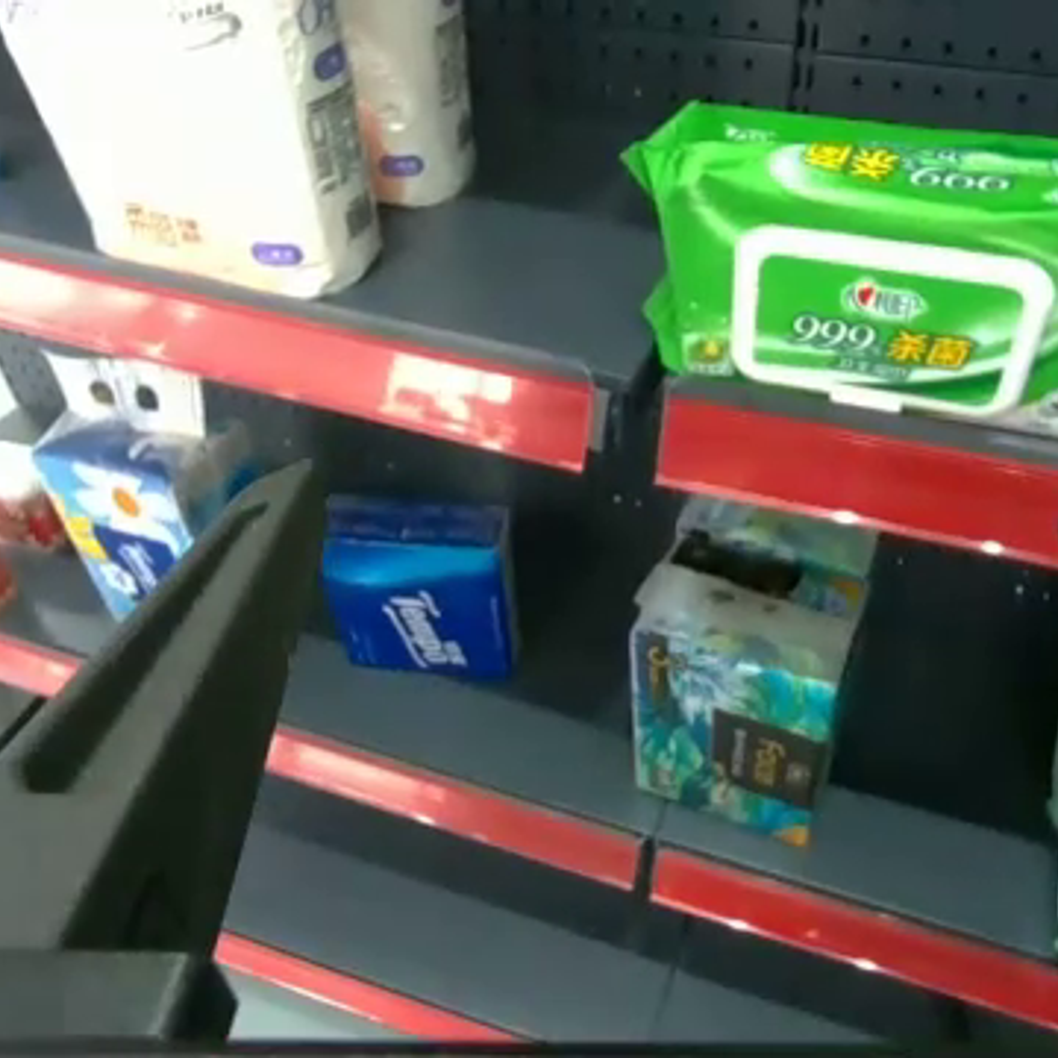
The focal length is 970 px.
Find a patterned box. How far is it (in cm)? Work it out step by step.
Position in the image: (750, 692)
Edge pixels: (631, 642), (837, 689)
Span in the image = √((837 − 631)² + (689 − 642)²) = 211 px
Physical span ≈ 12.9 cm
Distance from the camera = focal length × physical span ÷ span in the image = 970 × 12.9 ÷ 211 = 59.3 cm
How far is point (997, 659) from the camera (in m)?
0.835
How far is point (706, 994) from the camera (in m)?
0.988
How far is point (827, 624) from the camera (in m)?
0.589
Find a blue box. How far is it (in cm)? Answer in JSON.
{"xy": [412, 583], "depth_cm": 73.1}
